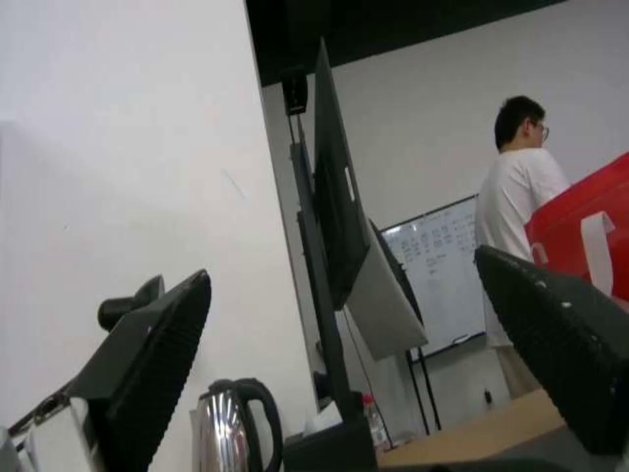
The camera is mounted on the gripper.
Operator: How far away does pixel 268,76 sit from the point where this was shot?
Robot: Close to 313.5 cm.
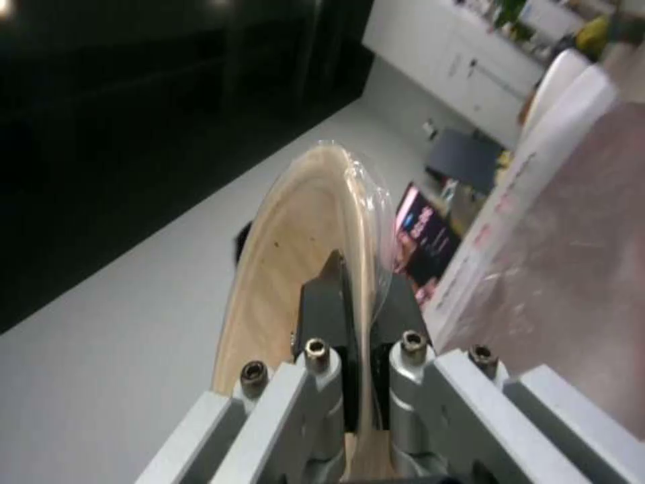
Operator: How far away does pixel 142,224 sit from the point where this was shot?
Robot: Close to 286.1 cm.
